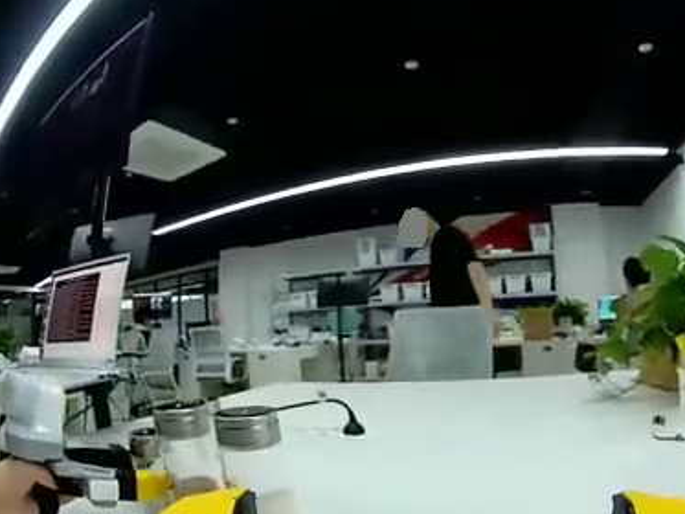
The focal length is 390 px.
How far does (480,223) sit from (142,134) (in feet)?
14.198

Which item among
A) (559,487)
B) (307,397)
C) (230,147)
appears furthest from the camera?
(230,147)

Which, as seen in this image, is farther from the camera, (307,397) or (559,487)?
(307,397)

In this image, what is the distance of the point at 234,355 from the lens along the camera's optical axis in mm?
3730

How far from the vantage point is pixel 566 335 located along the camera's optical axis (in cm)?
262.4

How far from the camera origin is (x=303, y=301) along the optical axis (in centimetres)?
543.8

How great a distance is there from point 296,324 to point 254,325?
2.134 feet

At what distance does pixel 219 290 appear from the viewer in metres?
5.690

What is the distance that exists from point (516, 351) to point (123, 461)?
10.347 ft

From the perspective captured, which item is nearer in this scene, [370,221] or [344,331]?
[344,331]

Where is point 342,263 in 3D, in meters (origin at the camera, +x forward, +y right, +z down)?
(5.640, -0.001, 0.091)

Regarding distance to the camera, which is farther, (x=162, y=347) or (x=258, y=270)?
(x=258, y=270)

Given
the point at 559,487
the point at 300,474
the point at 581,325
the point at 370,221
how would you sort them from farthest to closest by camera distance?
the point at 370,221
the point at 581,325
the point at 300,474
the point at 559,487

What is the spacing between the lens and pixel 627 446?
0.359m

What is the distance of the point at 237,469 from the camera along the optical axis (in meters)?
0.264

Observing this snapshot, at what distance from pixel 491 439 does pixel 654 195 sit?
16.755ft

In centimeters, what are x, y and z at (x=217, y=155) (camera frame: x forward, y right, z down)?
(342.7, -119.1, -96.3)

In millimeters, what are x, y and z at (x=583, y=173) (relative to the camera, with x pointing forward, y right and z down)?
(4127, 2909, -1174)

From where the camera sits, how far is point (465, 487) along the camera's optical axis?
13.79 inches

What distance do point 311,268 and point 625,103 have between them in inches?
176.45

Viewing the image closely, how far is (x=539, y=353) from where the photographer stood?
2562 millimetres

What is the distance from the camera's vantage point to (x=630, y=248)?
165.50 inches

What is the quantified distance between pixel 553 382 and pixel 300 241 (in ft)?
16.603
